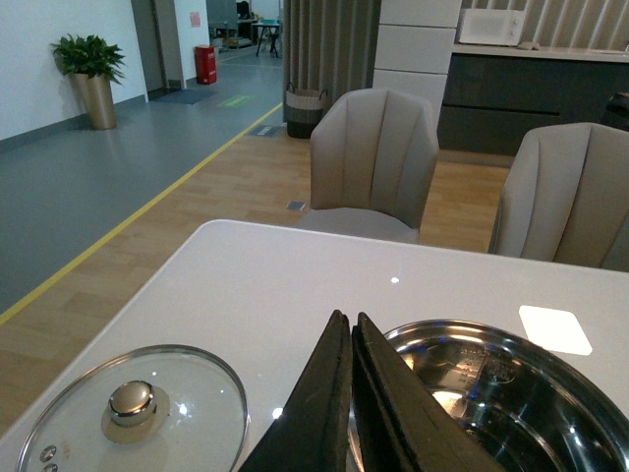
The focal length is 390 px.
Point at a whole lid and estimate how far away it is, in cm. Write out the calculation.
Location: (160, 407)
Endpoints: (47, 409), (246, 407)
Apparent size = √((246 - 47)² + (409 - 407)²) = 199 px
True size ≈ 23.1 cm
Distance = focal length × true size / apparent size = 390 × 23.1 / 199 = 45.3 cm
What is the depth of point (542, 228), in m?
1.133
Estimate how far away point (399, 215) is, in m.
1.521
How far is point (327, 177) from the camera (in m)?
1.543
